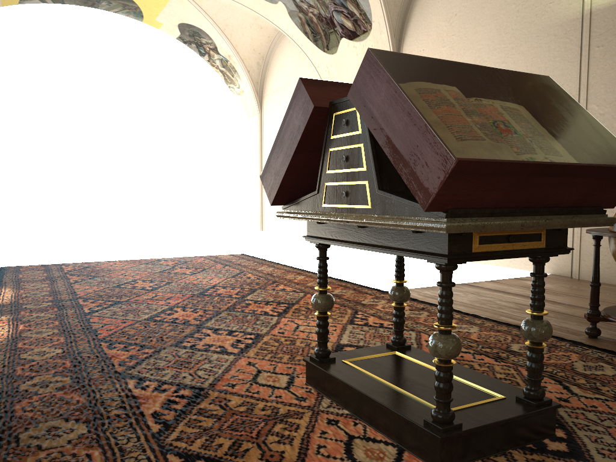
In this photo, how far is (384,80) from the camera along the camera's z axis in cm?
235

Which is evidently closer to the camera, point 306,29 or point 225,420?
point 225,420

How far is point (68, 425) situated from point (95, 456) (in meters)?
0.47

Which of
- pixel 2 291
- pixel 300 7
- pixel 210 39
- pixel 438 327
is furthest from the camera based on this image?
pixel 210 39

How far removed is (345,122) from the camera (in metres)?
2.81

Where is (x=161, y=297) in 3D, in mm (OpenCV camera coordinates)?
(-1831, 698, 6667)

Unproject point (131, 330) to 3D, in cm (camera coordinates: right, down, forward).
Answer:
(-167, 84, 503)

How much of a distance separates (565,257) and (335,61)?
8.02m

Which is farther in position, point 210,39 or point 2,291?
point 210,39

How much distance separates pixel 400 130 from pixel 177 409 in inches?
82.2

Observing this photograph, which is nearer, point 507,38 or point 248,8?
point 507,38

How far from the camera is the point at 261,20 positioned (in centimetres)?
1656

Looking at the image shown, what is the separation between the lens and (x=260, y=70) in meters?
18.5

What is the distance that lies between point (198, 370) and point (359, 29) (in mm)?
10623

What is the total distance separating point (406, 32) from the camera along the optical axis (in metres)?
11.8

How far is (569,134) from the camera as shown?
99.7 inches

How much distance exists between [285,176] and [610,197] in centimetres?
178

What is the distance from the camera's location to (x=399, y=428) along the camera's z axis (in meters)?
2.71

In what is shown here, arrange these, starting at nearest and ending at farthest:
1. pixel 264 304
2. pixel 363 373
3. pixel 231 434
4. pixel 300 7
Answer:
pixel 231 434 → pixel 363 373 → pixel 264 304 → pixel 300 7

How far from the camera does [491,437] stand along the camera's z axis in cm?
259

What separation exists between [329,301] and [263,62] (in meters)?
16.3

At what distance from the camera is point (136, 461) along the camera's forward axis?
8.37 feet

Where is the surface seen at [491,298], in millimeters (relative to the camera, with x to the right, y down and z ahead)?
(2315, 718, 6717)
